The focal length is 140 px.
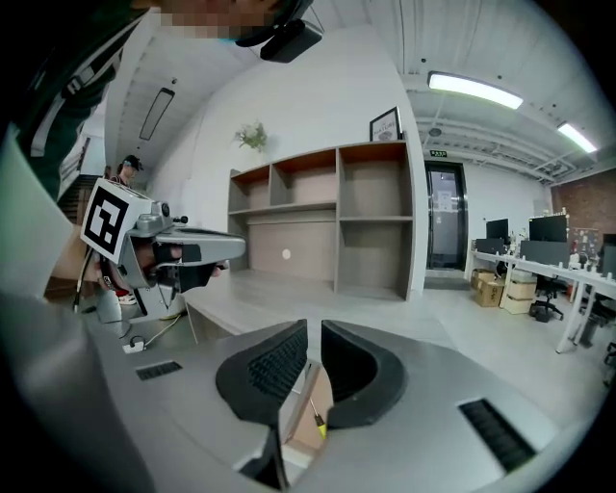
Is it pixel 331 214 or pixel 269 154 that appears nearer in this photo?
pixel 331 214

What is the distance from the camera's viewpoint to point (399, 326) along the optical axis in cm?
29.5

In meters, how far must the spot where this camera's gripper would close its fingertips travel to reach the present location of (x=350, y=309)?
0.35

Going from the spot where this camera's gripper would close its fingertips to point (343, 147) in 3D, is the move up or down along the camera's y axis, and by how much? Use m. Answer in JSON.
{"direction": "up", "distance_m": 0.447}

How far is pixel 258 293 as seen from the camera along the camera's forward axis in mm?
533

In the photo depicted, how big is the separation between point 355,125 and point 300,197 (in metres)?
0.47

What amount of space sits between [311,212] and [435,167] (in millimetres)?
3766

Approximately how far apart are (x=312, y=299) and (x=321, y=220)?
1.213 ft

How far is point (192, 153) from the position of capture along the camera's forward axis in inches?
49.01

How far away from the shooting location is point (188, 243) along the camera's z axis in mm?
139

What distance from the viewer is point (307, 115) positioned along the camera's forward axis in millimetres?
669

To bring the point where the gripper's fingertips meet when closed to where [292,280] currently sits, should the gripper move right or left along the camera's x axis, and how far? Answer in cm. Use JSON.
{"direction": "left", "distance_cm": 8.0}

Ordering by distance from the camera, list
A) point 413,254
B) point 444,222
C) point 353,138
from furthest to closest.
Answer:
1. point 444,222
2. point 353,138
3. point 413,254

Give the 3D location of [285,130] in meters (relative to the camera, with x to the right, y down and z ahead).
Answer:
(-0.151, -0.714, 0.732)

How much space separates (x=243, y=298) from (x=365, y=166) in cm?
74.9

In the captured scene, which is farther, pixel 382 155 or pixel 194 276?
pixel 382 155

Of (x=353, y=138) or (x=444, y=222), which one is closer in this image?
(x=353, y=138)

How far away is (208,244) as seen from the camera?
0.15m

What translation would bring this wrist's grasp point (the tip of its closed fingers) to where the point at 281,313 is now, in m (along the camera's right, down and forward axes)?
(-0.076, 0.138, 0.287)

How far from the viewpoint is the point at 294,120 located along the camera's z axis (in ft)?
2.31

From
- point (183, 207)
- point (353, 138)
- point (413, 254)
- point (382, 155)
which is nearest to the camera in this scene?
point (413, 254)

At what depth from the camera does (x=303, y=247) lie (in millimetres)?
731

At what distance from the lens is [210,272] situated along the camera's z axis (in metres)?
0.19

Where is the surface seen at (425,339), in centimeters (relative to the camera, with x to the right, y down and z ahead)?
(25.2, 20.0, 23.2)

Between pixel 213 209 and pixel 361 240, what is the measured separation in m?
1.14

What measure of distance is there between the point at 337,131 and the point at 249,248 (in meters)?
0.84

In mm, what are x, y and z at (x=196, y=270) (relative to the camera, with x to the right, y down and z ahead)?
(-171, 34, 184)
